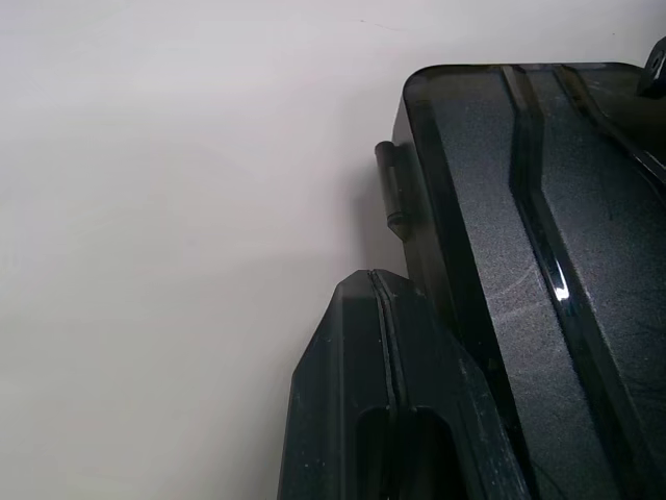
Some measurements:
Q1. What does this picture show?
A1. Your dark gripper is next to a black case with rounded corners and raised ridges, lying on a plain pale surface.

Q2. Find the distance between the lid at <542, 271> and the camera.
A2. The lid at <542, 271> sits about 0.081 metres away.

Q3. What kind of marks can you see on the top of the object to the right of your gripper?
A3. Light scratches and scuffs

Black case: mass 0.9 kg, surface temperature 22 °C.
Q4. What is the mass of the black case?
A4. 0.9 kg

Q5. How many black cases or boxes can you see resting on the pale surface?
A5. There is one.

